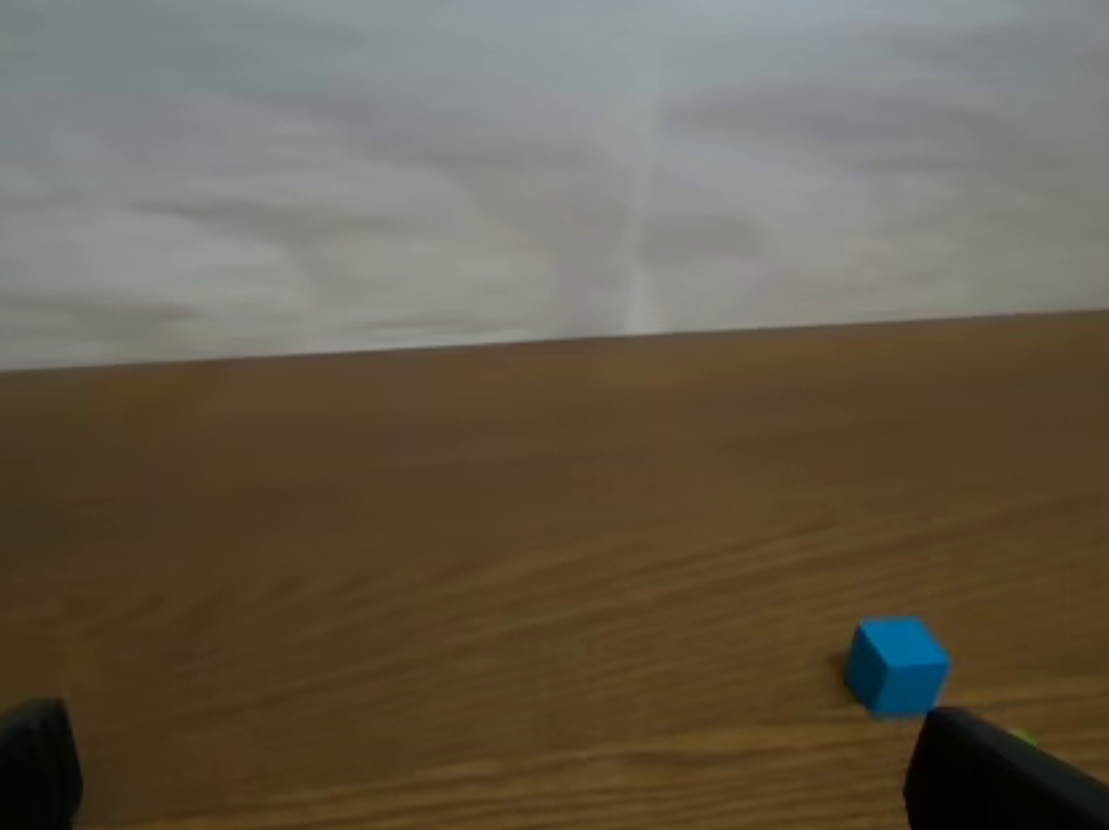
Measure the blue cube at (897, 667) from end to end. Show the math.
Physical span ~ 3.9 cm
Edge pixels: (897, 617), (897, 716)
Span in pixels = 716 - 617 = 99 px
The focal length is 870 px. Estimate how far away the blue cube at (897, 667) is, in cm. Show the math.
Distance = focal length * physical span / span in pixels = 870 * 3.9 / 99 = 34.3 cm
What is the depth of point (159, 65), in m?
0.528
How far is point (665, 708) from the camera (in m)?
0.346
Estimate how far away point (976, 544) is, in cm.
45.0
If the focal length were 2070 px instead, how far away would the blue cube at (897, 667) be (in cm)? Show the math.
Distance = focal length * physical span / span in pixels = 2070 * 3.9 / 99 = 81.5 cm
